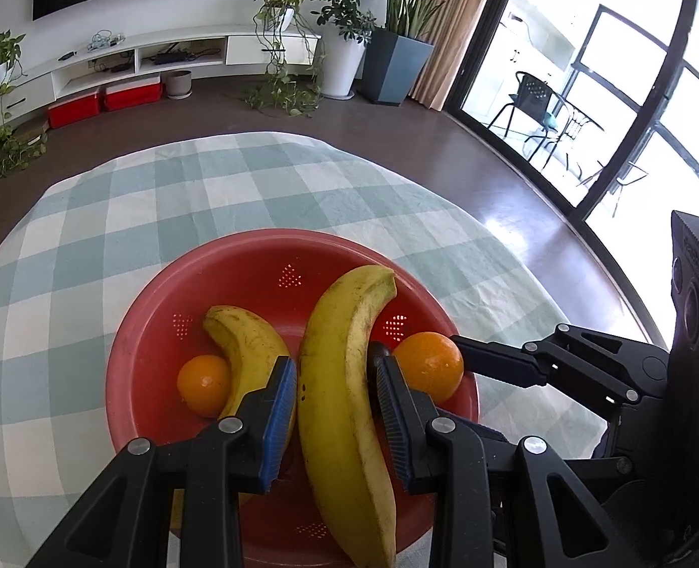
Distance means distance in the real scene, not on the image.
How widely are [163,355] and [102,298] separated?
3.91 inches

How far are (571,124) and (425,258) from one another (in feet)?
10.75

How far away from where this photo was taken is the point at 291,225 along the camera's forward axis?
0.923 feet

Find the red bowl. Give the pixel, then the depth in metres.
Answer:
(144, 327), 0.135 metres

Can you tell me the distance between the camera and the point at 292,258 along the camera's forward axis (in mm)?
200

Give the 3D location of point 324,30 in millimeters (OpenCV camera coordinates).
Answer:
(-129, -1506, 1390)

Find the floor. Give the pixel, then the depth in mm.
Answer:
(521, 207), 1583 mm

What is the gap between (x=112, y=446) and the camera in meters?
0.13

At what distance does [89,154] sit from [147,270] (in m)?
1.35

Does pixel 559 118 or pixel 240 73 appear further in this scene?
pixel 559 118

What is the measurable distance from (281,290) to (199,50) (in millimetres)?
1924

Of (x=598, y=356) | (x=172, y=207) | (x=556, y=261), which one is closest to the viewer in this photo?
(x=598, y=356)

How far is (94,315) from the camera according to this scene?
0.17m

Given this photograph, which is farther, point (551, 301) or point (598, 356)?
point (551, 301)

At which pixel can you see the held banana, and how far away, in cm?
[340, 393], 10.1 cm

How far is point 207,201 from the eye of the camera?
274 mm

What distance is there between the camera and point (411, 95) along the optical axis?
2141 mm

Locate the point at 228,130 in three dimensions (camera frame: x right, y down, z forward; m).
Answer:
(-0.551, -0.712, 1.236)

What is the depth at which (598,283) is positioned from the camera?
1401mm

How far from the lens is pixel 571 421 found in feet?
0.73
